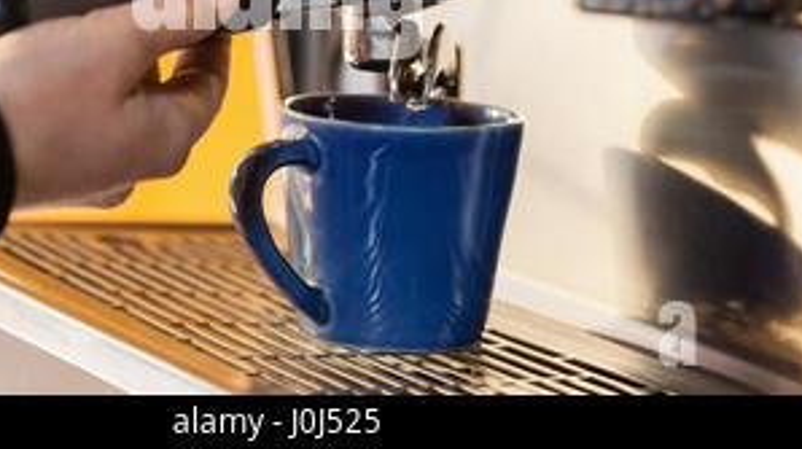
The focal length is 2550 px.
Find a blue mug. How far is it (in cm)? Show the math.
Position in the image: (386, 216)
Opposite edges: (232, 192), (501, 235)
Size in the image = √((501 − 232)² + (235 − 192)²) = 272 px
Real size ≈ 10.5 cm
Depth = focal length × real size / size in the image = 2550 × 10.5 / 272 = 98.4 cm
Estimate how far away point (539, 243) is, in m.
1.125
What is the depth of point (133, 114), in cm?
90.5
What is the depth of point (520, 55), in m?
1.137
